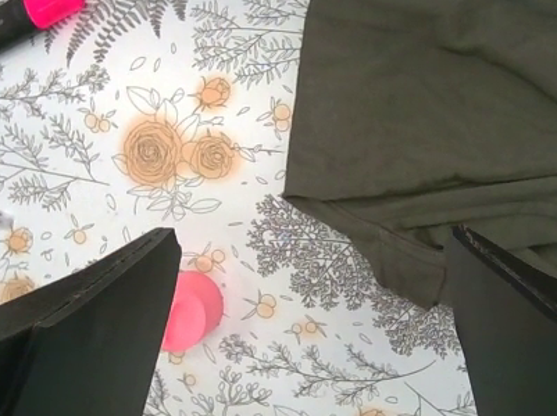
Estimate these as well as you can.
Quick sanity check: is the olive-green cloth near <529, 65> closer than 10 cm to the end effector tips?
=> no
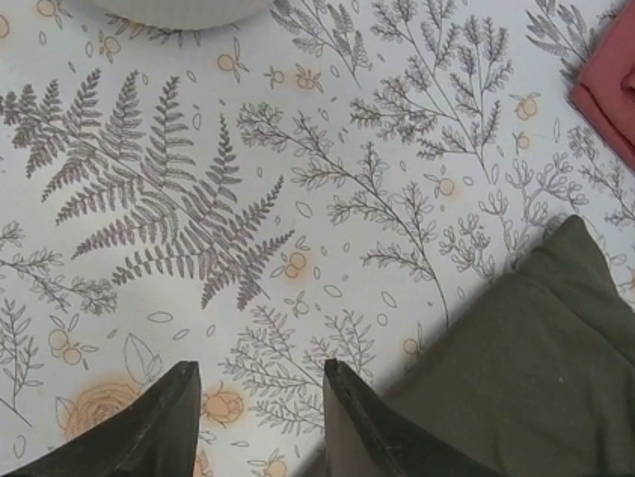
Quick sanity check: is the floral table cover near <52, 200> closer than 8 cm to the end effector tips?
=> no
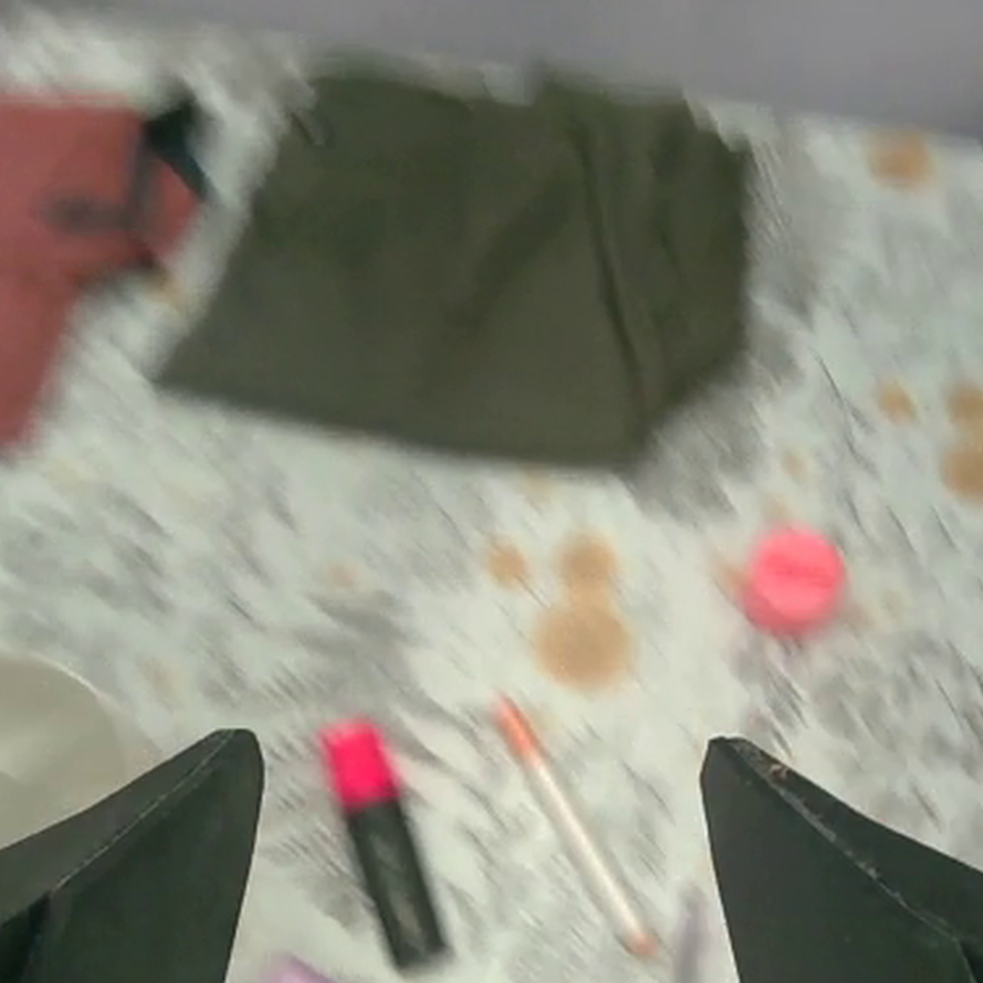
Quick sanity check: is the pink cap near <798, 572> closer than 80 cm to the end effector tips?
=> yes
